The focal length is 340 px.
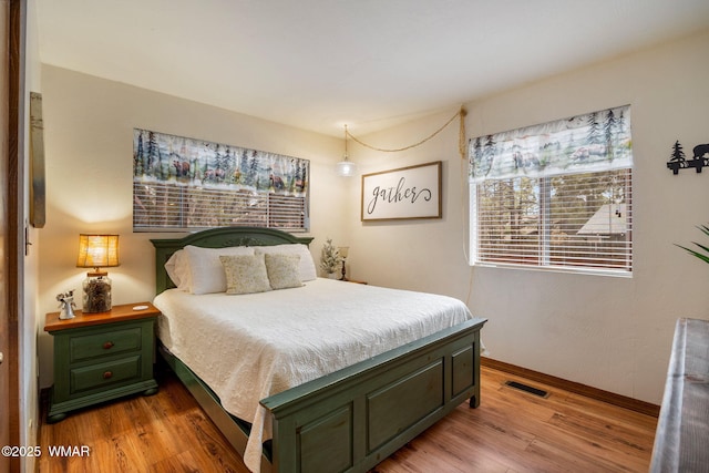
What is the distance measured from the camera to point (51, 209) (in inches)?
105

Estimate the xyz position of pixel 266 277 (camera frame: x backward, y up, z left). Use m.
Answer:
(-3.11, -0.38, 0.81)

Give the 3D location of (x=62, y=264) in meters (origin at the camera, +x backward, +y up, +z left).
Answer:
(-2.70, -0.22, 2.34)

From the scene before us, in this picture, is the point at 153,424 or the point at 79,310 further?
the point at 79,310

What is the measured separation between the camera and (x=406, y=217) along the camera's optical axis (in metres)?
4.01

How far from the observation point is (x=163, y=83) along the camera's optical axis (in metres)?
2.99

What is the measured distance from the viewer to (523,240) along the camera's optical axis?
123 inches

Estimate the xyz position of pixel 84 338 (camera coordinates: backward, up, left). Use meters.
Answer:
(-2.42, -0.73, 1.94)

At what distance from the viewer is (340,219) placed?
469cm

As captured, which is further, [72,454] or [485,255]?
[485,255]

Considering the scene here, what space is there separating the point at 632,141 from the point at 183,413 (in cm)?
386

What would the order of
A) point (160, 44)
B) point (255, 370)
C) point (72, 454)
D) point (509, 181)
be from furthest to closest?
point (509, 181)
point (160, 44)
point (72, 454)
point (255, 370)

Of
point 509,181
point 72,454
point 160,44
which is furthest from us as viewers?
point 509,181

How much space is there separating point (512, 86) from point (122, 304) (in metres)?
3.98

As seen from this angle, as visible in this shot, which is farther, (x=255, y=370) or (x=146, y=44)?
(x=146, y=44)

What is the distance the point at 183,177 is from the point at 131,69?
3.26ft

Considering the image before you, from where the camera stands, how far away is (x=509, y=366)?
3158mm

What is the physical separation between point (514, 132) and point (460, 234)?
109 cm

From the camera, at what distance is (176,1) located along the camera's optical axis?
76.2 inches

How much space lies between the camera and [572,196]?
2.83m

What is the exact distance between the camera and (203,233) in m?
3.32

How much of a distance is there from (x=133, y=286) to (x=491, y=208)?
3.44 metres

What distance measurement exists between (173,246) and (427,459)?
108 inches
